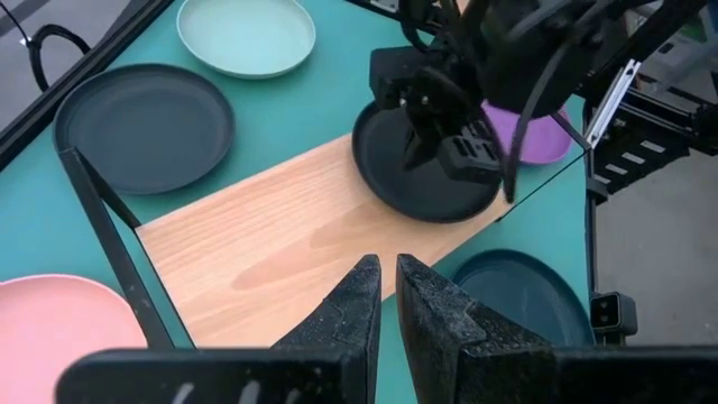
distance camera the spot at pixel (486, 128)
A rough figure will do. 311 mm
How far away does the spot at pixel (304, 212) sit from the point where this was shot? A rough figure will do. 406 mm
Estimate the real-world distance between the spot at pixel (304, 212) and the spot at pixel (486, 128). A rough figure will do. 209 mm
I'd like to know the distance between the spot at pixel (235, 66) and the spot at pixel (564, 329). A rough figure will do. 566 mm
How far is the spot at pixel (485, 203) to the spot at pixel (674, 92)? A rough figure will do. 2537 mm
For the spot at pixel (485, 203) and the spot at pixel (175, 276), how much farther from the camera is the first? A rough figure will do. 91 mm
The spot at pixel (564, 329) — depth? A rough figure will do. 444 mm
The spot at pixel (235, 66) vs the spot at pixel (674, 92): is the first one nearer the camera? yep
